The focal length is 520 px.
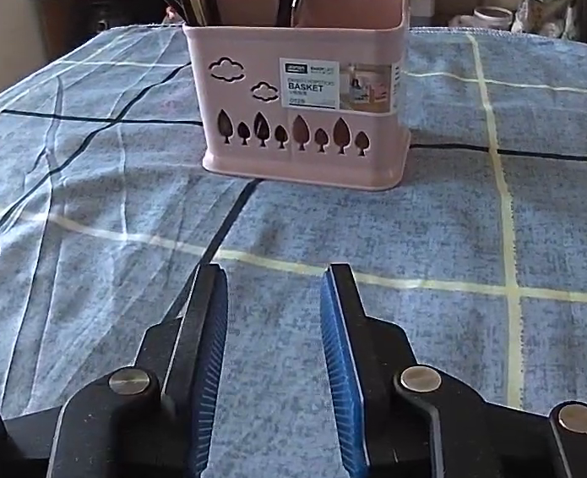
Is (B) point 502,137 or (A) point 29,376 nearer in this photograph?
(A) point 29,376

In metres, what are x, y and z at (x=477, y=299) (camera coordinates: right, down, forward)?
(0.095, 0.033, 0.257)

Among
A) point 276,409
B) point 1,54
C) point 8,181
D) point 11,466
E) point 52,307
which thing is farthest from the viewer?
point 1,54

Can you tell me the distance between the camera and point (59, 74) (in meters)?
0.575

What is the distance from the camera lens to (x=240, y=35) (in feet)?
1.020

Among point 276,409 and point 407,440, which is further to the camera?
point 276,409

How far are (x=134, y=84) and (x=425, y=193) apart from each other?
0.357 metres

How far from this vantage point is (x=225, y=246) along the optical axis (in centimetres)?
30.6

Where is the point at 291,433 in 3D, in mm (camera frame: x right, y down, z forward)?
(0, 82, 208)

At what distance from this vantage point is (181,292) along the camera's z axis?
10.98 inches

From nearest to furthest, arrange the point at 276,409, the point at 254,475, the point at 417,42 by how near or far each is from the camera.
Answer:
1. the point at 254,475
2. the point at 276,409
3. the point at 417,42

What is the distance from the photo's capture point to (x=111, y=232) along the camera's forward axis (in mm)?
321

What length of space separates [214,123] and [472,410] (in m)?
0.318

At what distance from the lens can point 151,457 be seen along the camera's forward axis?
70 mm

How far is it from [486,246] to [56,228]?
27.1cm

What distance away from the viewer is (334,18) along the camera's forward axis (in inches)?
13.01

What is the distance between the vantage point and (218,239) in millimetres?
314

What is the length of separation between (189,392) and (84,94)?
0.506m

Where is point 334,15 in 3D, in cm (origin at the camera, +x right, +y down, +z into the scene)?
(2.9, -15.0, 33.0)

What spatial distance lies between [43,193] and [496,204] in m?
0.317

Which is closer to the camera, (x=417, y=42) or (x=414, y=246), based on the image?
(x=414, y=246)

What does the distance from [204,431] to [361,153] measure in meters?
0.280

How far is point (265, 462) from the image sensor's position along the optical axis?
19.7 centimetres
